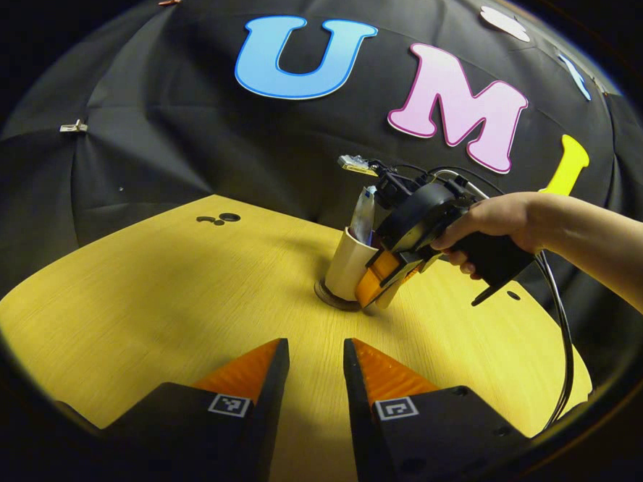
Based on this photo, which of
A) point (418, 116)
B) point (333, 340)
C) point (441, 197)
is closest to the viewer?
point (441, 197)

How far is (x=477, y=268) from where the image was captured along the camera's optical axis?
21.2 cm

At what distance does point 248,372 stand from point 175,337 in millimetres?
163

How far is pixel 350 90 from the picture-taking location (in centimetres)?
40.7

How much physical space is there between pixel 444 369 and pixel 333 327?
0.179 metres

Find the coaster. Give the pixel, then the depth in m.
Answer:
[334,298], 0.340 m

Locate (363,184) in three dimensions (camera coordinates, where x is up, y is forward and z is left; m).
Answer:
(0.161, 0.563, -0.105)

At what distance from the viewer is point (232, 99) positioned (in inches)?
17.04

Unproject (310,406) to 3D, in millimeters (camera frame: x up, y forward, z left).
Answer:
(-183, 171, 11)

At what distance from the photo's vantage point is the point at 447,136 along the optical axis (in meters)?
0.430

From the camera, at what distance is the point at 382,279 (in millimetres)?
270

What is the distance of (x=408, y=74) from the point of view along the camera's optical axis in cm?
36.3

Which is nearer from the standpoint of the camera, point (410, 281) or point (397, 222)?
point (397, 222)

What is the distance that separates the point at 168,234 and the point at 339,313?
13.85 inches

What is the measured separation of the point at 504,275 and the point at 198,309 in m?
0.356

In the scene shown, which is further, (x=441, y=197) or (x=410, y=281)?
(x=410, y=281)

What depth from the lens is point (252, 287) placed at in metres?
0.328

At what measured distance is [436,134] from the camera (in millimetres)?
435
